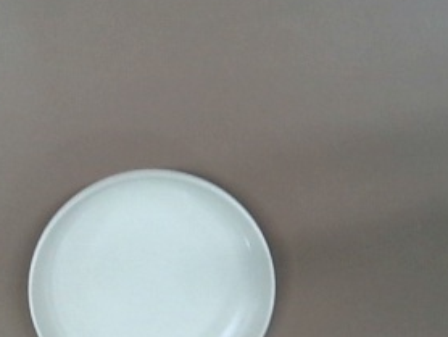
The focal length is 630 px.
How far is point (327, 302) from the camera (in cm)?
53.5
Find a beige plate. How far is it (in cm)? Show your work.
Location: (152, 286)
Opposite edges: (28, 288), (276, 288)
Size in pixels = 276 - 28 = 248 px
Real size ≈ 20.0 cm
Depth = focal length · real size / size in pixels = 630 · 20.0 / 248 = 50.8 cm
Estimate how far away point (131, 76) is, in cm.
48.6
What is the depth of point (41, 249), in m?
0.491
